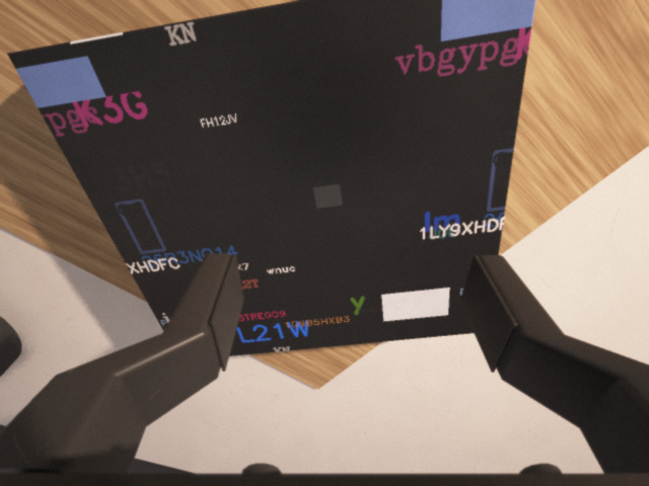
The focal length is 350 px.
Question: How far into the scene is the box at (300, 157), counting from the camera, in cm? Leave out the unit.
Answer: 16.9

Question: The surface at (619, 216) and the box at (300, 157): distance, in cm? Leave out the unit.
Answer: 22.0

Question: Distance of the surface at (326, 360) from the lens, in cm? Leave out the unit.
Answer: 31.5

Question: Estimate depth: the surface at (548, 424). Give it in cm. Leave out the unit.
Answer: 37.1

